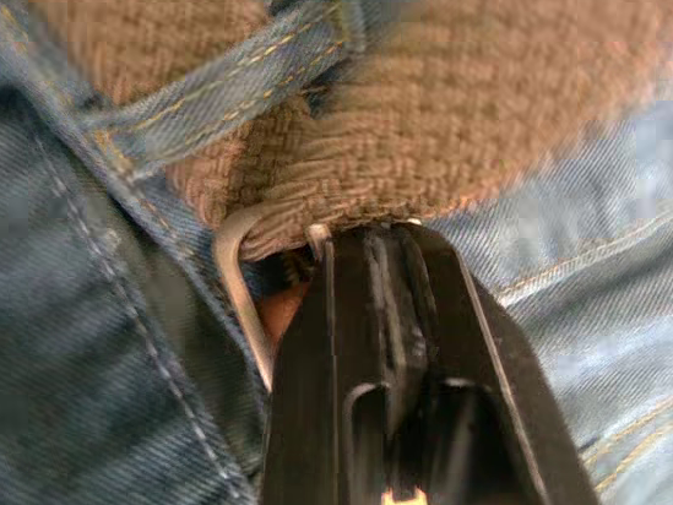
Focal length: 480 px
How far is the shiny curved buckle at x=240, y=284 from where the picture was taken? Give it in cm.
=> Looks like 9.3 centimeters.
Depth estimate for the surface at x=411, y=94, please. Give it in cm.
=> Somewhere near 7.2 centimeters.
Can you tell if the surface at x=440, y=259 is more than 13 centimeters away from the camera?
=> No
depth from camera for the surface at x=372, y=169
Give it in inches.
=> Depth: 3.1 inches.
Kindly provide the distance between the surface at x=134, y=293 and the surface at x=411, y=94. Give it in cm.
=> About 6.7 centimeters apart.
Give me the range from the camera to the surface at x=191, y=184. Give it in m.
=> 0.095 meters, roughly.
